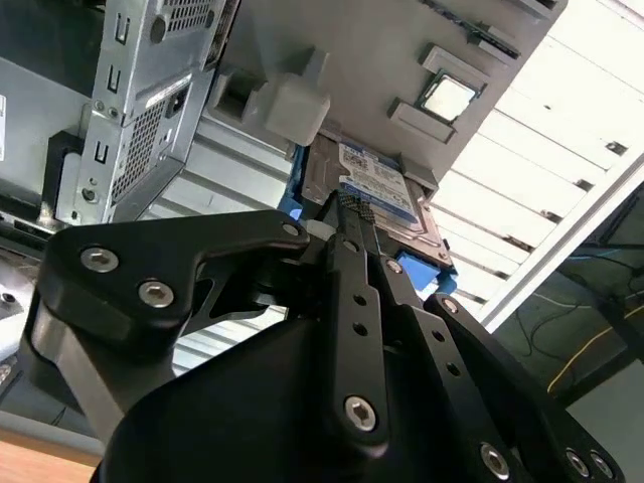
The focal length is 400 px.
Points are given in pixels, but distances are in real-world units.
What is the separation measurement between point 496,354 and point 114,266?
9.3cm

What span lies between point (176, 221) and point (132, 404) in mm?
43

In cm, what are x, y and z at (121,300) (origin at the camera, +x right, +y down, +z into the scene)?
(-3.4, 1.0, 6.7)

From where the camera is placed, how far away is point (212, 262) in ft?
0.300

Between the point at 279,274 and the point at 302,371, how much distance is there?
0.123ft

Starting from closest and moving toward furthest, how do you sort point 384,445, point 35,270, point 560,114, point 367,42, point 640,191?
point 384,445 → point 367,42 → point 560,114 → point 35,270 → point 640,191

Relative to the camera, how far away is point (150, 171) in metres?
0.326

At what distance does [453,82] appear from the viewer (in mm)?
312

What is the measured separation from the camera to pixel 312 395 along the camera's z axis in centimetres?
6.9

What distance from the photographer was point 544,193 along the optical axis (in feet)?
1.253

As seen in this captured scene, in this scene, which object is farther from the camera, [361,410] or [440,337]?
[440,337]

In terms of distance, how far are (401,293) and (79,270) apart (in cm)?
8.0

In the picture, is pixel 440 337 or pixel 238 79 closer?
pixel 440 337

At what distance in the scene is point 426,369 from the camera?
0.083 m

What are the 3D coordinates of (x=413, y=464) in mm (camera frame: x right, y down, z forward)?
(15, 37, 66)

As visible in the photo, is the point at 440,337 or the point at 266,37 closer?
the point at 440,337

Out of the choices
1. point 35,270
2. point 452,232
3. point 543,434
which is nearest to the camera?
point 543,434

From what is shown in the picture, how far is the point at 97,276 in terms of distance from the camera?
69 mm

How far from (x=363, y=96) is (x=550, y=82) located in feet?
0.512

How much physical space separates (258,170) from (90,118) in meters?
0.202

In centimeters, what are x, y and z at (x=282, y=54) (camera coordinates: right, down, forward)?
(-3.0, -14.9, 32.0)

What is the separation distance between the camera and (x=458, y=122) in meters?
0.339

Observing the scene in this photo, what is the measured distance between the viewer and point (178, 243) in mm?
87
